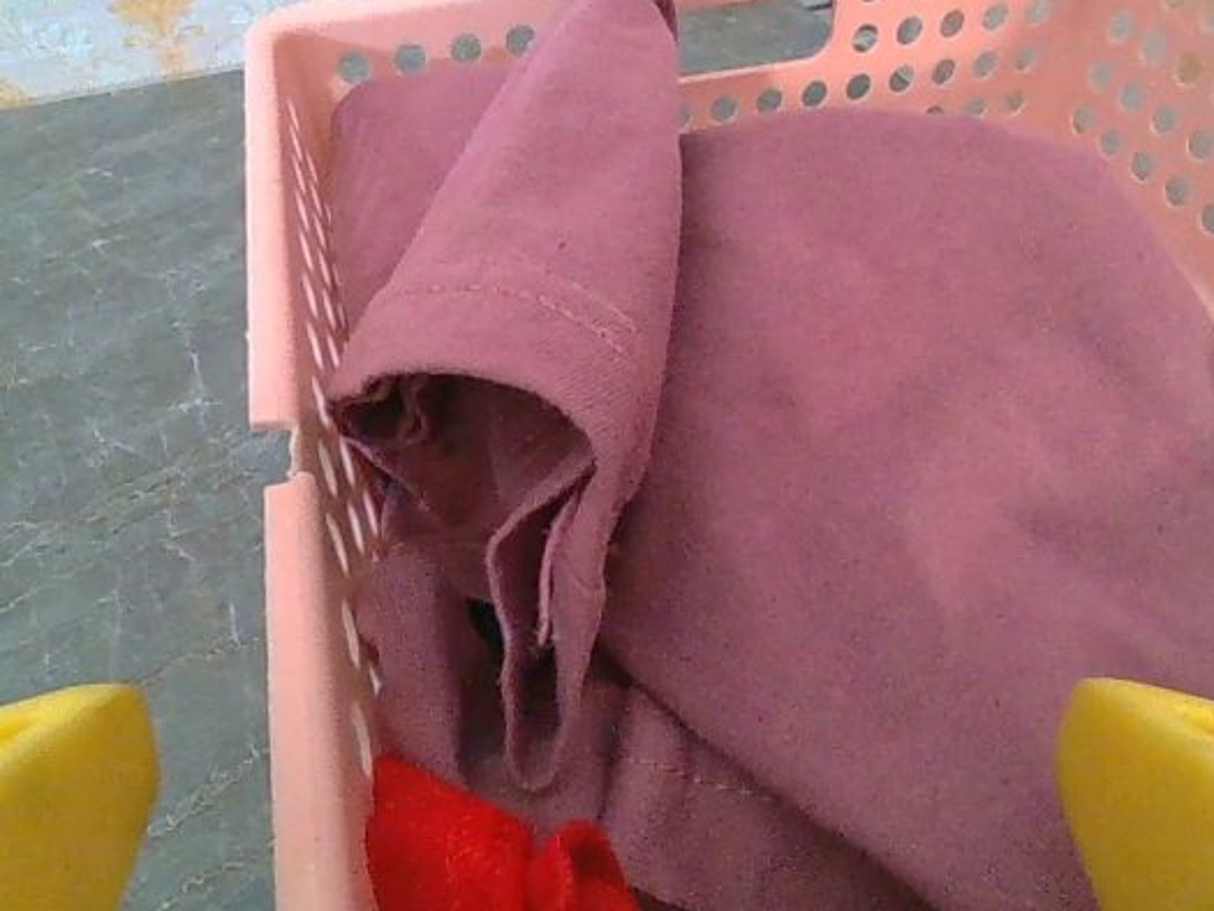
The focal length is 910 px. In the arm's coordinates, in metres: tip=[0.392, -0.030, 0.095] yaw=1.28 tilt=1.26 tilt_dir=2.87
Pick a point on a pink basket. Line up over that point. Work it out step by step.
Pink basket: pixel (292, 602)
Spot straight below the gripper: below the image
Offset right in the image ≈ -0.035 m
Offset up in the image ≈ 0.012 m
Image right, in the arm's axes = (cos(yaw), sin(yaw)) = (cos(1.28), sin(1.28)) = (0.287, 0.958)
Image up, in the arm's axes = (-sin(yaw), cos(yaw)) = (-0.958, 0.287)
Move = offset right × image right + offset up × image up = -0.035 × (0.287, 0.958) + 0.012 × (-0.958, 0.287) = (-0.022, -0.030) m
Target = tip + move = (0.392, -0.030) + (-0.022, -0.030) = (0.370, -0.060) m
Distance to move = √((-0.022)² + (-0.030)²) = 0.037 m
Lined up to begin with (within 0.02 m)? 0.037 ≥ 0.02, so no
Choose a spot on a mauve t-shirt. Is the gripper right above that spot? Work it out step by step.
Mauve t-shirt: pixel (893, 440)
Spot straight below the gripper: below the image
Offset right in the image ≈ 0.042 m
Offset up in the image ≈ 0.048 m
Image right, in the arm's axes = (cos(yaw), sin(yaw)) = (cos(1.28), sin(1.28)) = (0.287, 0.958)
Image up, in the arm's axes = (-sin(yaw), cos(yaw)) = (-0.958, 0.287)
Move = offset right × image right + offset up × image up = 0.042 × (0.287, 0.958) + 0.048 × (-0.958, 0.287) = (-0.034, 0.054) m
Target = tip + move = (0.392, -0.030) + (-0.034, 0.054) = (0.358, 0.024) m
Distance to move = √((-0.034)² + 0.054²) = 0.064 m
Lined up (within 0.02 m)? 0.064 ≥ 0.02, so no
